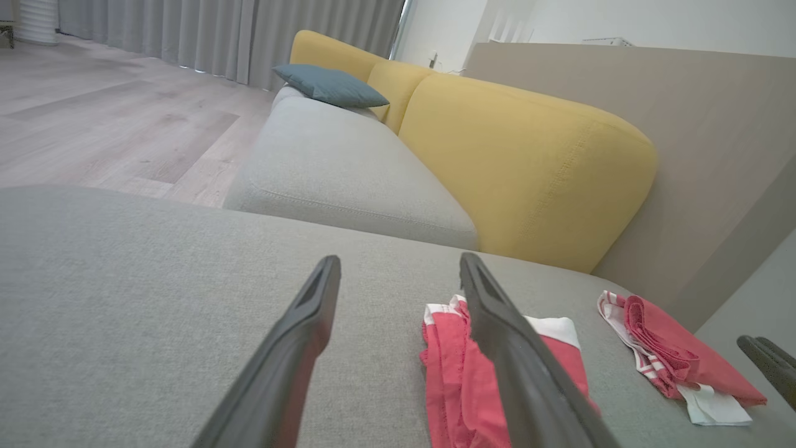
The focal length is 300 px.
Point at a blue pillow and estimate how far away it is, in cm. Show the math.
Location: (330, 85)
Endpoints: (274, 69), (389, 103)
Size in the image = sqrt((389 - 274)^2 + (103 - 69)^2) = 120 px
Real size: about 65.4 cm
Distance from the camera = focal length * real size / size in the image = 300 * 65.4 / 120 = 163.5 cm
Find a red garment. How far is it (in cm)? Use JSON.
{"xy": [671, 354], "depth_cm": 35.4}
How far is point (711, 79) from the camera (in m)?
0.64
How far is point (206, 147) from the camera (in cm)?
144.4
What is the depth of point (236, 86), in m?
2.93
